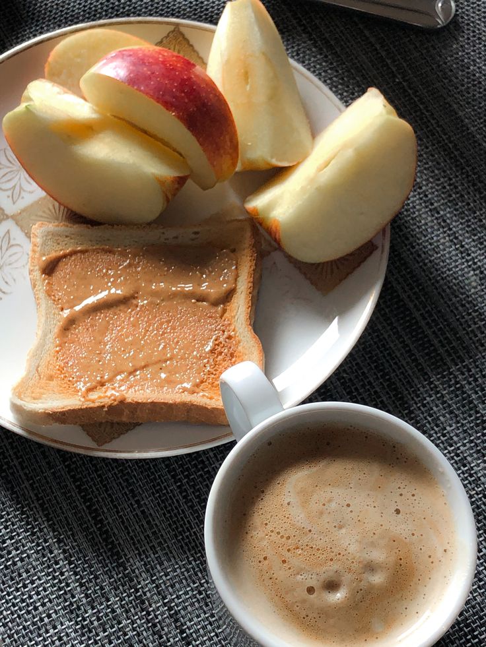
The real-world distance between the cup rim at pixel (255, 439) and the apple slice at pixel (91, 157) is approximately 146 millimeters.
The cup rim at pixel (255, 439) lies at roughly 368 millimeters from the camera.
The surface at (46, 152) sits 442 millimeters from the camera.
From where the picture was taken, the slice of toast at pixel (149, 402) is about 428 millimeters away.
